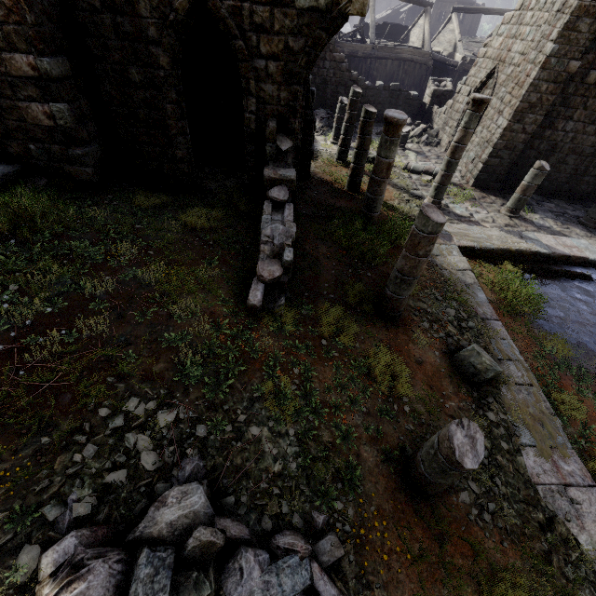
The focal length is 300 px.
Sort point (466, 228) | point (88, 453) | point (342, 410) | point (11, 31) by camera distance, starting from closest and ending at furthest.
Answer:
point (88, 453) → point (342, 410) → point (11, 31) → point (466, 228)

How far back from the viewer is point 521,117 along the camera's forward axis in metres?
12.3

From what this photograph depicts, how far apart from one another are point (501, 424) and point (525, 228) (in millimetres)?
9736

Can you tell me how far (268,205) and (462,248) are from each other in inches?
279

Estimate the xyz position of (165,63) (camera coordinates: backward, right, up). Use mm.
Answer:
(-6492, -2891, 5102)

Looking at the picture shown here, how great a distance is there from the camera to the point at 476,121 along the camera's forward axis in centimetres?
1006

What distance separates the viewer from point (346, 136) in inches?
543

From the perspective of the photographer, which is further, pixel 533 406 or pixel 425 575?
pixel 533 406

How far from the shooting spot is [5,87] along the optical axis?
609cm

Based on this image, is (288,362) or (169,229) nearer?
(288,362)

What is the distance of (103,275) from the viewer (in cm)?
521

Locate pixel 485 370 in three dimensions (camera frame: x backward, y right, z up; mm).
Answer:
(-5973, 3761, -1447)

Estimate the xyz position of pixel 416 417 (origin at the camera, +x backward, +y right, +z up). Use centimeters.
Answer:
(-529, 211, -212)

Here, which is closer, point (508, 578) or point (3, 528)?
point (3, 528)

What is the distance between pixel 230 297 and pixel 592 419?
8.00m

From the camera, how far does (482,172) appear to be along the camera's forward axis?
1399cm

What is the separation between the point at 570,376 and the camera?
23.5ft

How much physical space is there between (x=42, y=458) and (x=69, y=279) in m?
2.73

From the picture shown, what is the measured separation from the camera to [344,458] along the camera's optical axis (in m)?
4.33

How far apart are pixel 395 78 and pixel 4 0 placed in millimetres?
26843

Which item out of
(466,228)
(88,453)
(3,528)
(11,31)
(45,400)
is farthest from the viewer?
(466,228)

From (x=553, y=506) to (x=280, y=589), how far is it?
4.74 meters

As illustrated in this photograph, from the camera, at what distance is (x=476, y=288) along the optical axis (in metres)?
8.70
